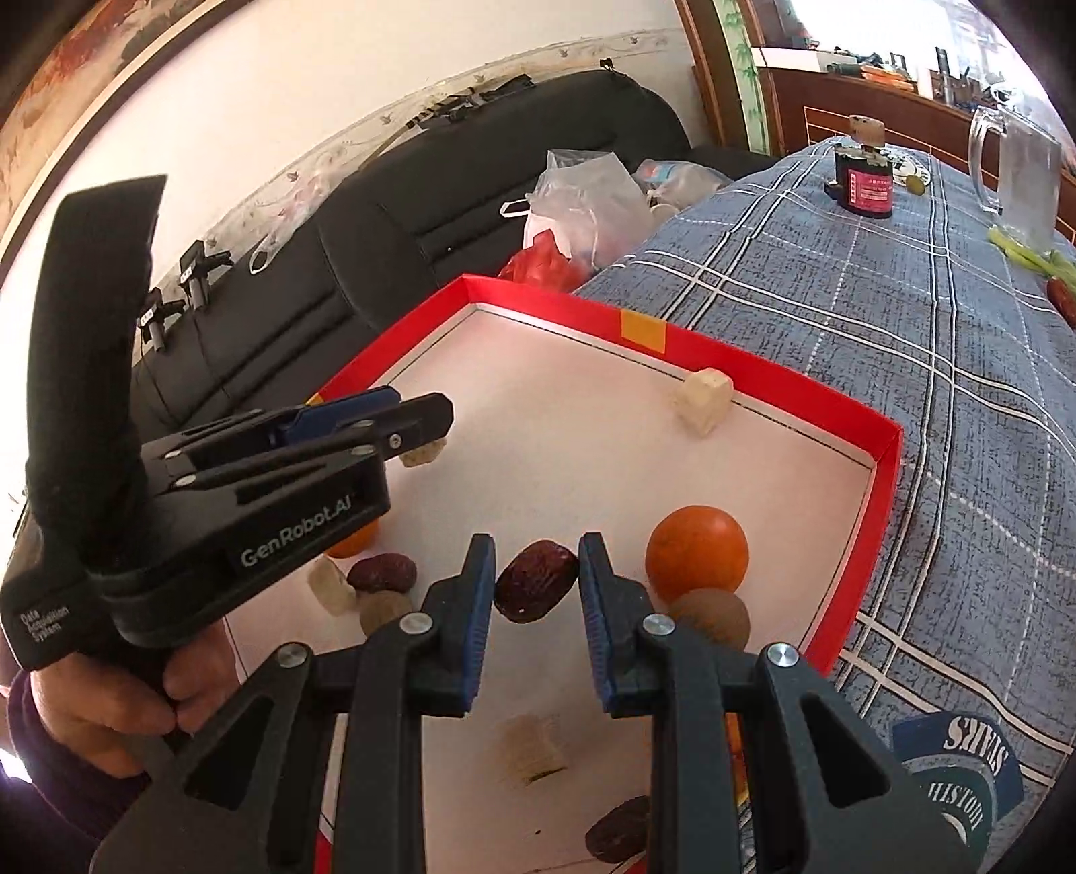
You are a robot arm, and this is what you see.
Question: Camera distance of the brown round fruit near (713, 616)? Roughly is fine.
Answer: Estimated at 9 cm.

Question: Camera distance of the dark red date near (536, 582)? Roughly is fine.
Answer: Estimated at 11 cm.

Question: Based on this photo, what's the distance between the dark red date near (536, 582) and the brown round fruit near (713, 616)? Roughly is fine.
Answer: That's roughly 5 cm.

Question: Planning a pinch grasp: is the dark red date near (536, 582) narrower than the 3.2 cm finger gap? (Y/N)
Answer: Y

